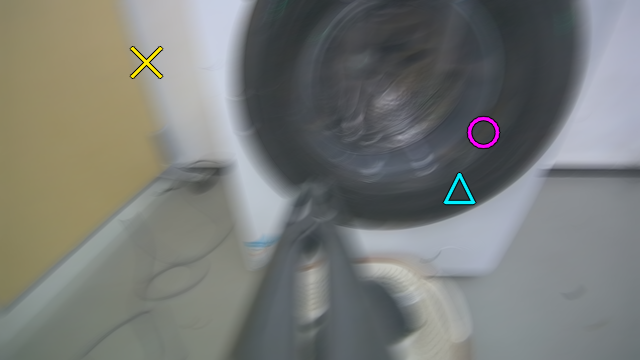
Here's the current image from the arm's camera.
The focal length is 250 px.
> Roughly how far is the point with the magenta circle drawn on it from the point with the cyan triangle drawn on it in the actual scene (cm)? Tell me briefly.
Approximately 10.3 cm.
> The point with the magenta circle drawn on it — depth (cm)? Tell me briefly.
About 41.0 cm.
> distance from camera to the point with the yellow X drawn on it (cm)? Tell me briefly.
Looks like 88.0 cm.
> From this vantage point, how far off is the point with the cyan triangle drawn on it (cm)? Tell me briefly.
43.7 cm, roughly.
